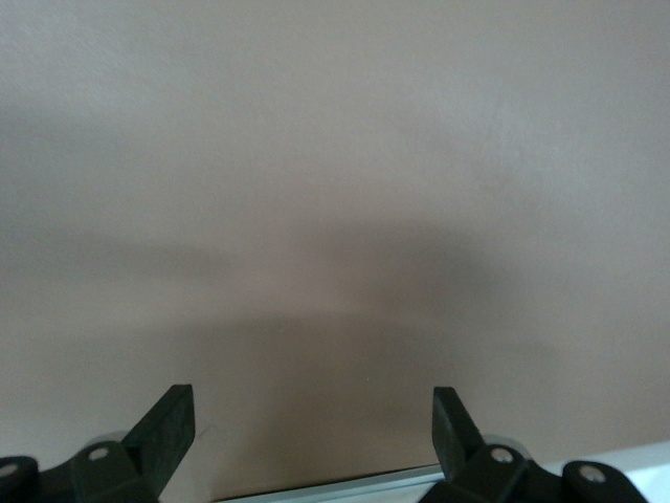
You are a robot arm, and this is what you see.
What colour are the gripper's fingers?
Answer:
They are black.
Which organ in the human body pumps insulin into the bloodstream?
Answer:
The pancreas
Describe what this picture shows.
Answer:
Two gripper fingers are in front of a plain, slightly shiny surface with blurry shadows or reflections on it, and a pale strip runs along the bottom edge.
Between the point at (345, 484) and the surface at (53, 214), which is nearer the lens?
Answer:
surface at (53, 214)
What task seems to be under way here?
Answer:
The gripper is open close to a smooth surface, but the exact task isn't clear.
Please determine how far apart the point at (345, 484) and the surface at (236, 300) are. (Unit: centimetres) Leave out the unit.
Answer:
22.6
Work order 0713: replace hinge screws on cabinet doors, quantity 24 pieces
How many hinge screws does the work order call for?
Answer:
24 pieces
